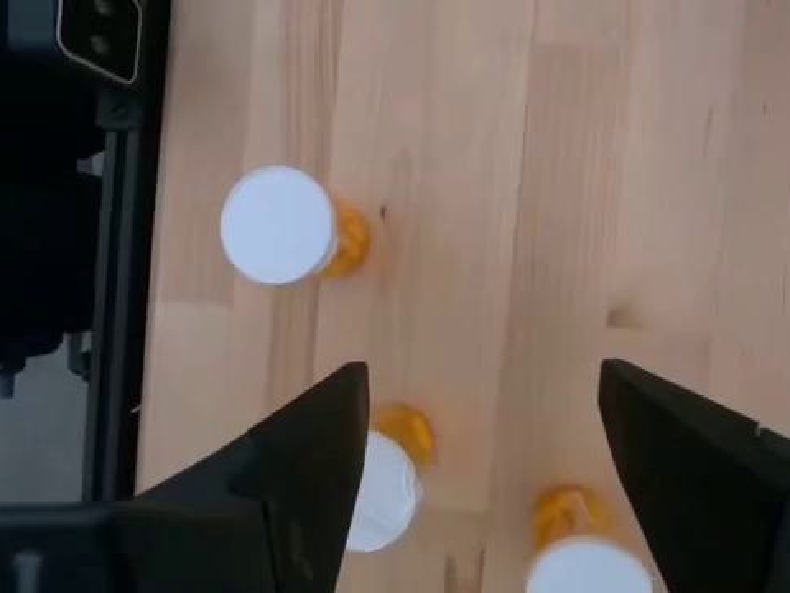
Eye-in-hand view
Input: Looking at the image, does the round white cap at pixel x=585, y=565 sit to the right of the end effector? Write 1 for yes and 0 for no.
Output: 1
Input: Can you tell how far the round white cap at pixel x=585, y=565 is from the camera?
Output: Roughly 0.183 meters.
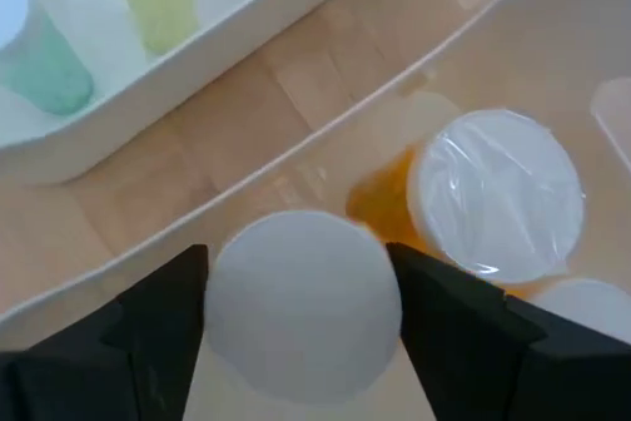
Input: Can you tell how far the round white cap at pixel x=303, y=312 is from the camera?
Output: Roughly 0.088 meters.
